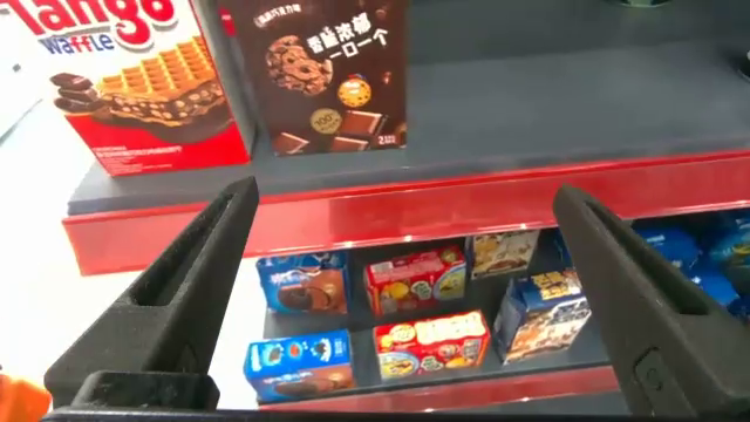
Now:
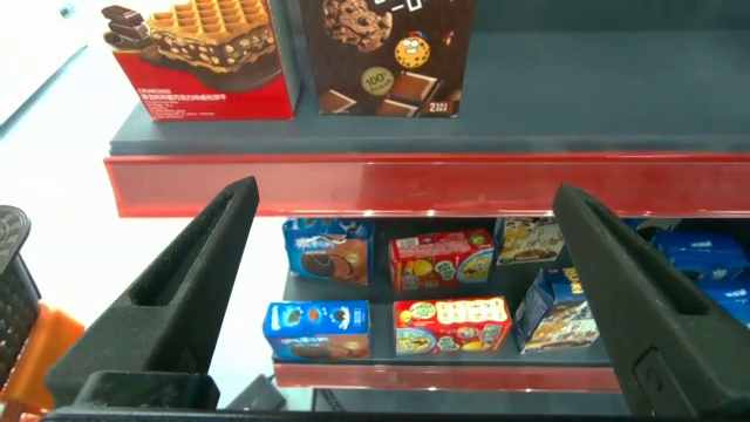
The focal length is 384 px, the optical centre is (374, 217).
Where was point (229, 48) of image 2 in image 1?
[179, 103]
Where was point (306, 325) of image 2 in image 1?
[287, 362]
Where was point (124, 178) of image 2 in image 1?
[85, 237]
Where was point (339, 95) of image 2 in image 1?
[291, 137]
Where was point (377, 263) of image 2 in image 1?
[354, 290]
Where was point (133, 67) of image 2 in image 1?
[86, 128]
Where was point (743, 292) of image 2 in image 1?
[698, 279]
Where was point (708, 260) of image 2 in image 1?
[664, 253]
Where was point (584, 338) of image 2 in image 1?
[561, 341]
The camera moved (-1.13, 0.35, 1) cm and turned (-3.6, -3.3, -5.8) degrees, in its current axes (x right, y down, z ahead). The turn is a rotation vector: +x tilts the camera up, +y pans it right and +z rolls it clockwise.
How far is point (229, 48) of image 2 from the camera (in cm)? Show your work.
Match in image 1: (179, 103)
Lens distortion: small
Corrected for the turn = (179, 103) rotated by (3.6, 3.3, 5.8) degrees = (216, 62)
Parallax in y = 62 - 48 = 14 px
Pixels from centre = 62 - 217 = -155 px
Depth = (focal length * move down - pixels from centre * move ahead) / parallax = (384 * 0.35 - (-155) * 1) / 14 = (134.4 - (-155)) / 14 = 289.4 / 14 = 20.7 cm
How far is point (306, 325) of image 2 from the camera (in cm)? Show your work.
Match in image 1: (287, 362)
Lens distortion: small
Corrected for the turn = (287, 362) rotated by (3.6, 3.3, 5.8) degrees = (299, 325)
Parallax in x = 299 - 306 = -7 px, too small to triangulate
Estimated depth ≈ 49.7 cm
